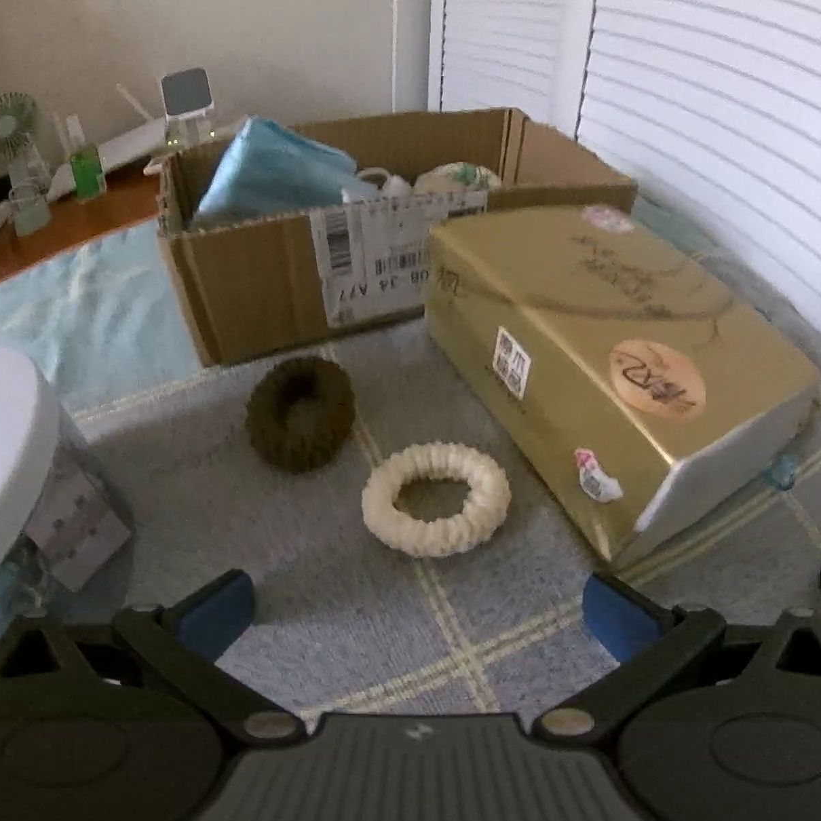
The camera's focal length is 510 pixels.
### If an outpainting tool extended the scene outward past the dark brown scrunchie at (x=298, y=451), away from the white fluffy scrunchie at (x=483, y=513), which border would grow, right or left?
left

### A guess about which side of the dark brown scrunchie at (x=298, y=451) the white fluffy scrunchie at (x=483, y=513) is on turned out incorrect. Which side was guessed, right or left?
left

